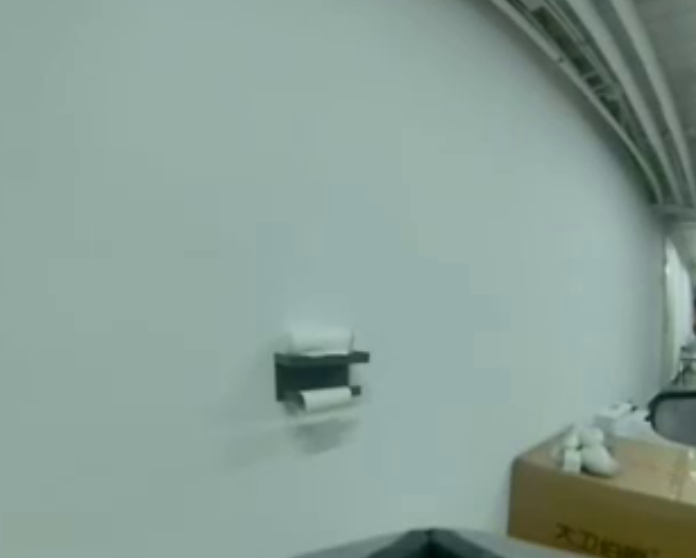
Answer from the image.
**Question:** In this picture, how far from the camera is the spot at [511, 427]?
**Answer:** Looks like 1.043 metres.

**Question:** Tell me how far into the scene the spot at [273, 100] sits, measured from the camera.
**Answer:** That's 0.722 metres.

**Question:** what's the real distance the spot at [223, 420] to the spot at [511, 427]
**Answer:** It's about 0.974 metres.

